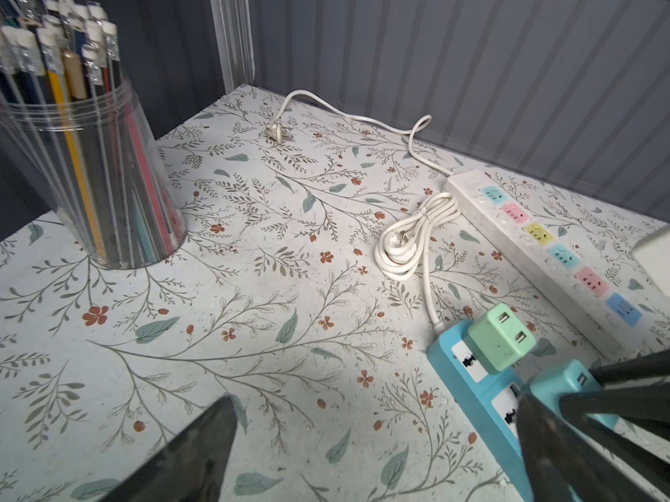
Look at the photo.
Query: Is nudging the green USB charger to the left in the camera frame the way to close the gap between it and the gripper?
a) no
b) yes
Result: b
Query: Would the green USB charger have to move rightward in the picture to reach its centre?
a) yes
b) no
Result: b
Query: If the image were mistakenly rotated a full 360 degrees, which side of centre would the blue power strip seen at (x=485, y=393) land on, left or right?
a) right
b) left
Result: a
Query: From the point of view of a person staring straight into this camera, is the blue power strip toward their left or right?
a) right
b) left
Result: b
